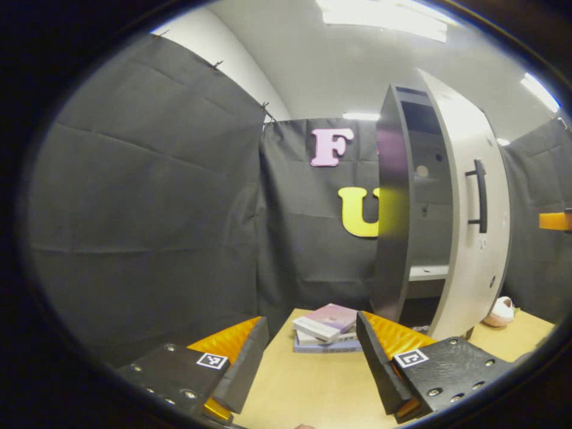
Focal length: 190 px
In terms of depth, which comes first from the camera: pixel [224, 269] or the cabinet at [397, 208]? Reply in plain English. In this photo, of pixel [224, 269] and the cabinet at [397, 208], the one closer to the camera is the cabinet at [397, 208].
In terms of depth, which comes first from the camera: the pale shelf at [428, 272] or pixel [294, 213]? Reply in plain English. In this photo, of the pale shelf at [428, 272] and pixel [294, 213], the one closer to the camera is the pale shelf at [428, 272].
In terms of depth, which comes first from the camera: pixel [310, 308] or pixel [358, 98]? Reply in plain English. In this photo, of pixel [310, 308] and pixel [358, 98], the one closer to the camera is pixel [310, 308].
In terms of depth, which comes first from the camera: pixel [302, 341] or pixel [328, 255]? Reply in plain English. In this photo, of pixel [302, 341] and pixel [328, 255], the one closer to the camera is pixel [302, 341].
